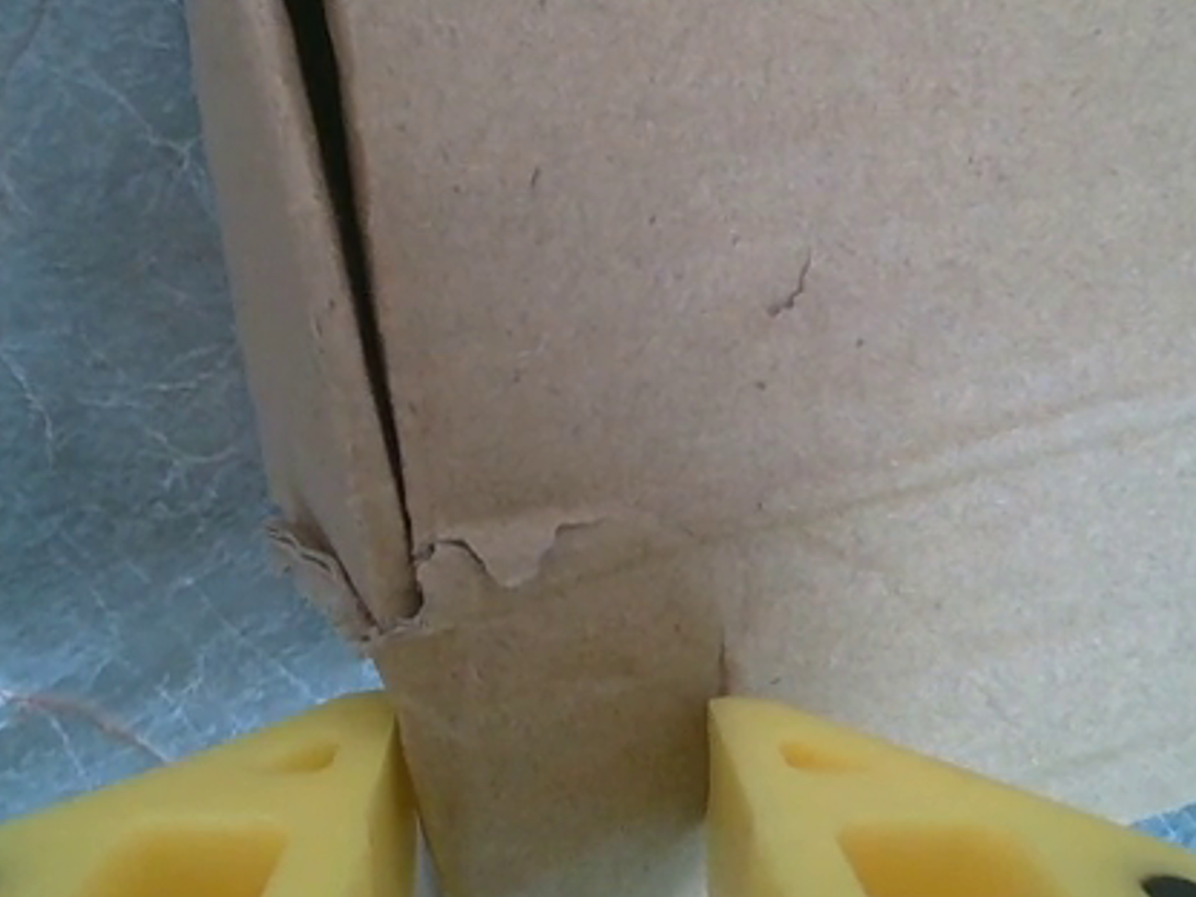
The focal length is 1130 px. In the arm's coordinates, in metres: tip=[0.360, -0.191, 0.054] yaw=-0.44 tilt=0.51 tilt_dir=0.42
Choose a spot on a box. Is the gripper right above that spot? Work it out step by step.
Box: pixel (904, 159)
Where the gripper would land: (558, 751)
Error right in the image ≈ 0.025 m
Error up in the image ≈ 0.047 m
Image right, in the arm's axes = (cos(yaw), sin(yaw)) = (cos(-0.44), sin(-0.44)) = (0.905, -0.426)
Image up, in the arm's axes = (-sin(yaw), cos(yaw)) = (0.426, 0.905)
Move = error right * image right + error up * image up = 0.025 * (0.905, -0.426) + 0.047 * (0.426, 0.905) = (0.043, 0.032) m
Target = tip + move = (0.360, -0.191) + (0.043, 0.032) = (0.403, -0.159) m
Length of the move = sqrt(0.043^2 + 0.032^2) = 0.054 m
Lined up (within 0.02 m)? 0.054 >= 0.02, so no
